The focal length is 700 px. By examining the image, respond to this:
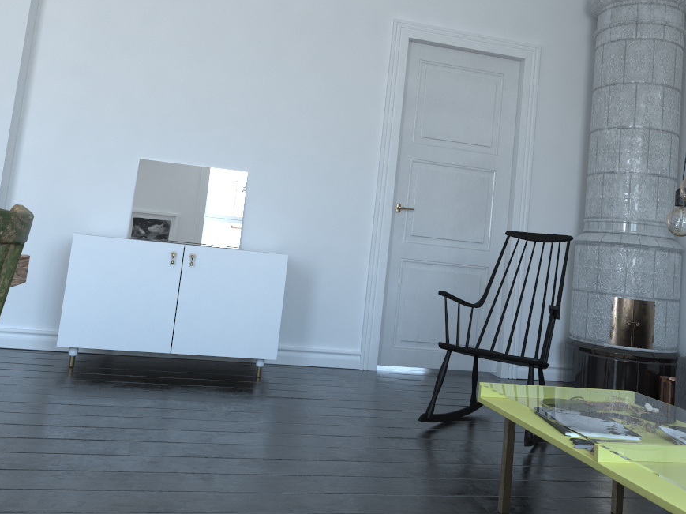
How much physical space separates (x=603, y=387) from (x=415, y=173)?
1.90m

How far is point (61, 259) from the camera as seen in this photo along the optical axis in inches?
174

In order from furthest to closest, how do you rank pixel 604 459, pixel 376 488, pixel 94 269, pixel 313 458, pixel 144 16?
1. pixel 144 16
2. pixel 94 269
3. pixel 313 458
4. pixel 376 488
5. pixel 604 459

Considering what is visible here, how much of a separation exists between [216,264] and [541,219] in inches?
97.3

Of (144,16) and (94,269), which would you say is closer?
(94,269)

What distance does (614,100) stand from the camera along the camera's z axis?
472 cm

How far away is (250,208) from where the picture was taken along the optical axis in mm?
4667

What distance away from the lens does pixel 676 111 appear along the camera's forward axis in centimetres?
468

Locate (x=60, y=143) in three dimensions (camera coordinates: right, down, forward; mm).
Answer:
(-1783, -718, 4386)

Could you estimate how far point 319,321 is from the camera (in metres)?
4.80

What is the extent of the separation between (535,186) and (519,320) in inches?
38.8

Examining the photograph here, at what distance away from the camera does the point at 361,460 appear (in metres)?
2.81

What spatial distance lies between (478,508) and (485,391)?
1.23 ft

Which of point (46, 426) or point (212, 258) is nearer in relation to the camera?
point (46, 426)

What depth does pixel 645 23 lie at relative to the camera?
4605 mm

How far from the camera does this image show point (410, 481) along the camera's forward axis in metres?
2.63

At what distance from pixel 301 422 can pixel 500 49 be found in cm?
315

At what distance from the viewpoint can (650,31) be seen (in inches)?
181

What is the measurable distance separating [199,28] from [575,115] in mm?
2856

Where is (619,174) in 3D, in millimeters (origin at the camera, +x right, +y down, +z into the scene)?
(1893, -558, 4679)

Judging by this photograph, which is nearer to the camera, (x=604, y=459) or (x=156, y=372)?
(x=604, y=459)

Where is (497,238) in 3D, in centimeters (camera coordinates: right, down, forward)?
(114, -13, 513)

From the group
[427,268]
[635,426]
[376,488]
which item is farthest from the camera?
[635,426]
